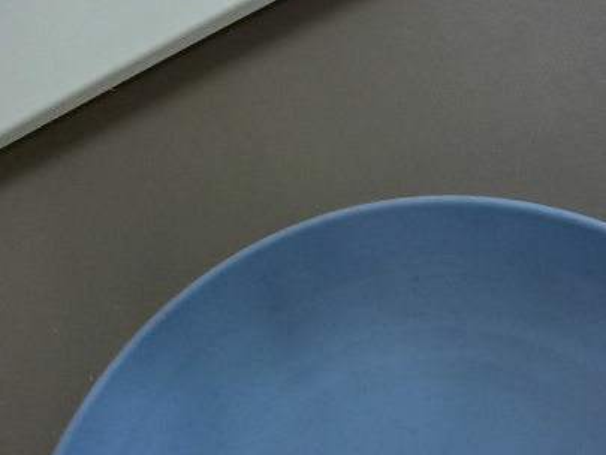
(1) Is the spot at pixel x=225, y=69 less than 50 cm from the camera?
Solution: Yes
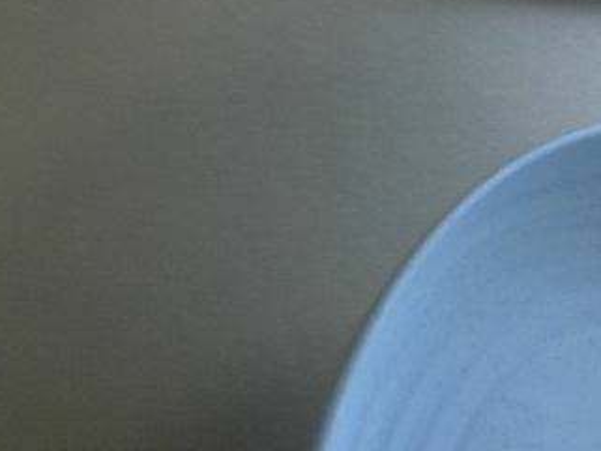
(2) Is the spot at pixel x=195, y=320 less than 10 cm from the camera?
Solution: No
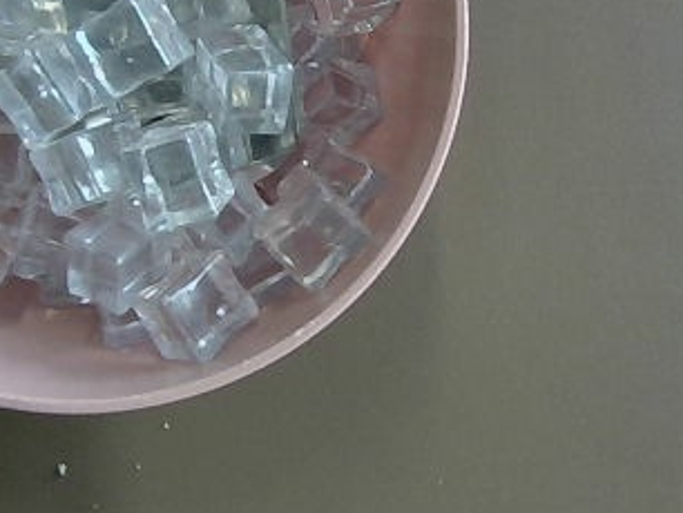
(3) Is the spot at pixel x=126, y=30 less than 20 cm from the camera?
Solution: No
